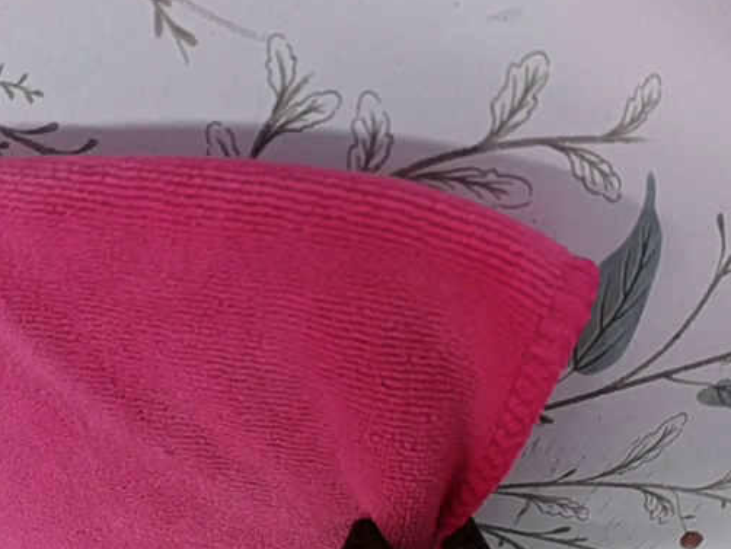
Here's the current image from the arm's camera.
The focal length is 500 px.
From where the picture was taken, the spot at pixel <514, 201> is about 3 inches away.
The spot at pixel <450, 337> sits 3 inches from the camera.
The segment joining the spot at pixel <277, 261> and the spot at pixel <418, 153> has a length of 1 inch.
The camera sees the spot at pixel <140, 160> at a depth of 3 inches.
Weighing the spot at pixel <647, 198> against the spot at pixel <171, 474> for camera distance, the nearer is the spot at pixel <647, 198>.
